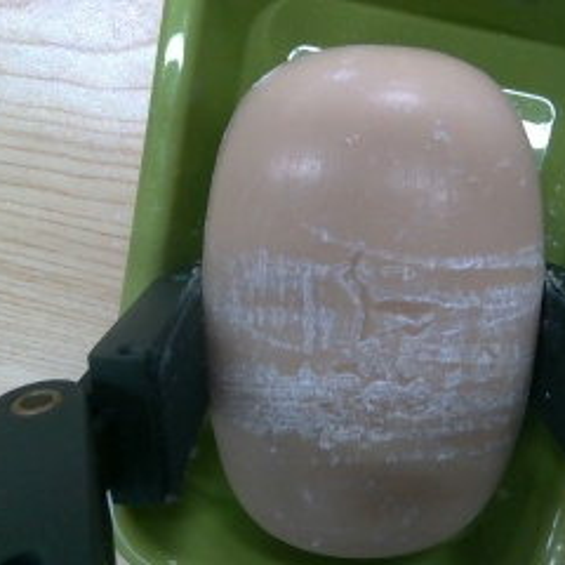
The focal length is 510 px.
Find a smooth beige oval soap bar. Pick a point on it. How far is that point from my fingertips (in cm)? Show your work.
Where the fingertips would meet: at (376, 312), depth ≈ 11.2 cm
Smooth beige oval soap bar: at (373, 283), depth ≈ 6.9 cm
Forward = object depth - fingertip depth = 6.9 - 11.2 = -4.3 cm
Right of the fingertips ≈ -0.4 cm
Down from the fingertips ≈ -0.6 cm
Straight-line distance = √(forward² + right² + down²) = √((-4.3)² + (-0.4)² + (-0.6)²) = 4.4 cm
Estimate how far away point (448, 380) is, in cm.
7.3
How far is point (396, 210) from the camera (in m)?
0.067
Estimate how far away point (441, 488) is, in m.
0.077
